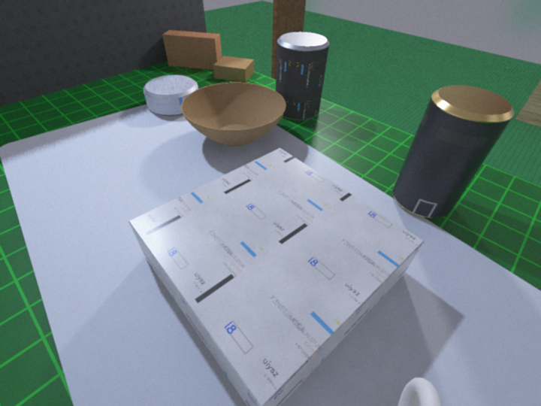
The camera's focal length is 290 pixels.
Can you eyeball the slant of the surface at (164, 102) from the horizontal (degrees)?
89
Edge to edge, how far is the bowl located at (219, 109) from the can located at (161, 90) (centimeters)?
3.8
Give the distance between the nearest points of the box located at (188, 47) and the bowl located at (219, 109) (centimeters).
19.2
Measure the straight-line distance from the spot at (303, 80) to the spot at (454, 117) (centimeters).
23.0
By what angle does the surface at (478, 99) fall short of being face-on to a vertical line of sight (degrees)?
0
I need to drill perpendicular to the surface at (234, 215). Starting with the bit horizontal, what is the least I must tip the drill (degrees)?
90
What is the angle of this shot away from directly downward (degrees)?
46
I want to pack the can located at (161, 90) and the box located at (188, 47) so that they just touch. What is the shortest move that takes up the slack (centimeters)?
12.5
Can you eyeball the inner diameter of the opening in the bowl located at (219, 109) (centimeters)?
13.7
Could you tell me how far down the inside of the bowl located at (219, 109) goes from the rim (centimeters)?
4.8
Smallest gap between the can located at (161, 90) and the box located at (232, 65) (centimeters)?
8.6
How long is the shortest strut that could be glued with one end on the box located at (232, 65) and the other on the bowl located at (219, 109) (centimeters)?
12.8
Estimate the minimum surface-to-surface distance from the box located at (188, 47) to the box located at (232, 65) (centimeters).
1.0
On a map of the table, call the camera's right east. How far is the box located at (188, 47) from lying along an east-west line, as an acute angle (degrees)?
10
